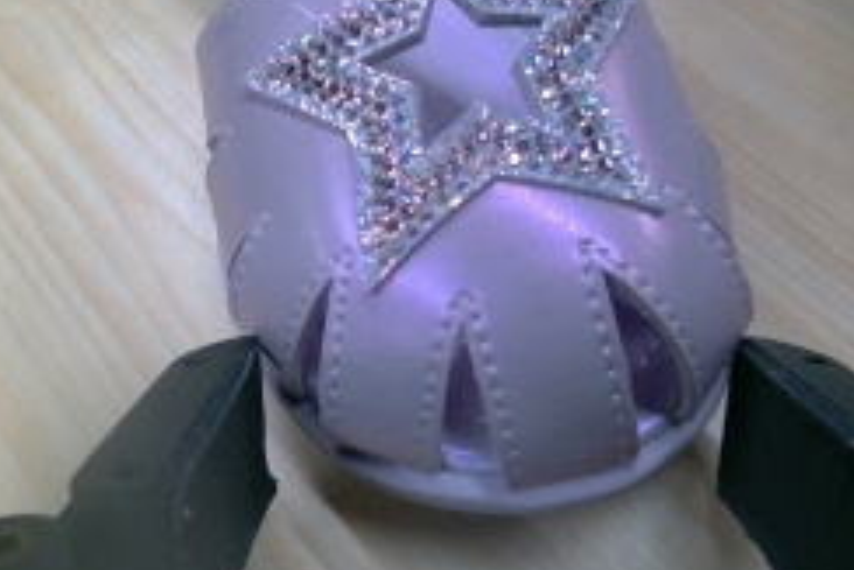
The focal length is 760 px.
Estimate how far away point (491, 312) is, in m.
0.072
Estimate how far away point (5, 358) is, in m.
0.126
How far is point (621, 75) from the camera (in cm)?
7.8
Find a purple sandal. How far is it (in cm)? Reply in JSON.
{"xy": [484, 285], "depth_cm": 7.2}
